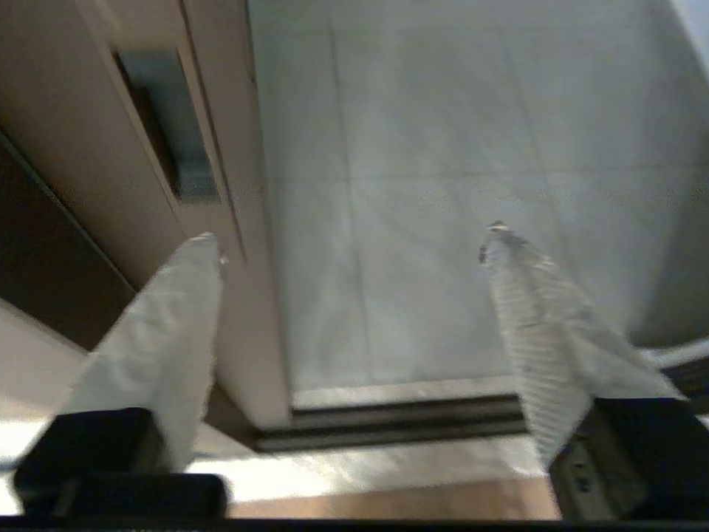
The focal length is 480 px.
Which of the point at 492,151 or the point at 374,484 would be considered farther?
the point at 492,151

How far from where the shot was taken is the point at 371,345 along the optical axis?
1313 millimetres

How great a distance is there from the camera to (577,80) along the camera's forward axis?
1728 mm

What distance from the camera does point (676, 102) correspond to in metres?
1.749

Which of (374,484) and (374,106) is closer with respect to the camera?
(374,484)

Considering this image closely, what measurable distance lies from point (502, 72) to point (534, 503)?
133.7 centimetres

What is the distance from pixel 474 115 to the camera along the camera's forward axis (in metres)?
1.627

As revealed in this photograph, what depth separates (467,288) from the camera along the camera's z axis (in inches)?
55.26

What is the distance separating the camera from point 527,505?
1149 millimetres

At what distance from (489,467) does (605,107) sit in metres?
1.262

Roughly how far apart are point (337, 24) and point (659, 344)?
1425mm

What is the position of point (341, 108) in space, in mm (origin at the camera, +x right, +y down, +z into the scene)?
(-45, -509, 1568)

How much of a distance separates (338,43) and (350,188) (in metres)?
0.556

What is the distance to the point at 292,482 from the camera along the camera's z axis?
1.149 metres

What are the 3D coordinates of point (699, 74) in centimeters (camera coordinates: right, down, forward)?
(117.7, -65.8, 175.7)

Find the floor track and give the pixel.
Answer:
[399, 420]

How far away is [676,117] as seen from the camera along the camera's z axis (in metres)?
1.720

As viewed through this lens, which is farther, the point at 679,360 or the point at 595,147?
the point at 595,147
